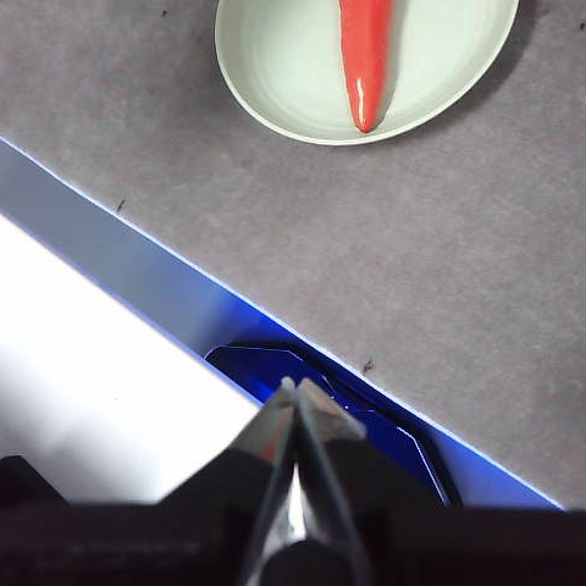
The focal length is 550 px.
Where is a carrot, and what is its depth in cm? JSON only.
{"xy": [359, 42], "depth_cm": 34.9}
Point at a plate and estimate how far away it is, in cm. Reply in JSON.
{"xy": [276, 45], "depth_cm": 40.2}
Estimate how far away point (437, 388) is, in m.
0.323
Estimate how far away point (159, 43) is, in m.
0.432
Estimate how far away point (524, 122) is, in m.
0.339
